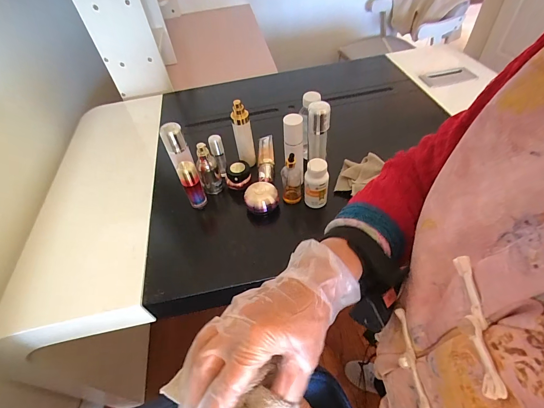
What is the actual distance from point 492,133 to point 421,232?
95 mm

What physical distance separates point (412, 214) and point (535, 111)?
135 mm

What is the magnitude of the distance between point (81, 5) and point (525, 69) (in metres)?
1.04

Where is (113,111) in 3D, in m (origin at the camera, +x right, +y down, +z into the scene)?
(-0.571, -0.333, 1.054)

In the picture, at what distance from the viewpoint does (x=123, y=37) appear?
0.91 m

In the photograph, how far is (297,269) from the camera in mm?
275

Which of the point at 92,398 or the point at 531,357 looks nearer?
the point at 531,357

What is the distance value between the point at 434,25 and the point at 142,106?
5.411 feet

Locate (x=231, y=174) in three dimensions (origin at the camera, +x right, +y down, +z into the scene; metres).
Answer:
(-0.095, -0.069, 0.698)

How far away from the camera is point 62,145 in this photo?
1.16m

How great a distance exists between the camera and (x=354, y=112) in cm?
103.7

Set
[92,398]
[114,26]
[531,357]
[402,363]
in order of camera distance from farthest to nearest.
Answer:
[92,398] > [114,26] > [402,363] > [531,357]

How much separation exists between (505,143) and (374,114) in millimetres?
928

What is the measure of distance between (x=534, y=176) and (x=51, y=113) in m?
1.30

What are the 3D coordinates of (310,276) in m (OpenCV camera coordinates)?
(0.033, 0.063, 0.257)

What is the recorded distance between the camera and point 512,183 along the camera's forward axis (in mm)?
198

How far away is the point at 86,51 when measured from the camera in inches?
36.07

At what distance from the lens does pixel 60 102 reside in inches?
40.01

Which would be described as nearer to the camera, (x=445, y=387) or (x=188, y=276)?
(x=445, y=387)

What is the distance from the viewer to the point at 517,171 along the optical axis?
19.9 centimetres

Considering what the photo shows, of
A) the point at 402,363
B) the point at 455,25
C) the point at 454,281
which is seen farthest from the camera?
the point at 455,25

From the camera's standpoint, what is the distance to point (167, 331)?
2.085ft

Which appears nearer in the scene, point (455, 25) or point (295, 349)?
point (295, 349)
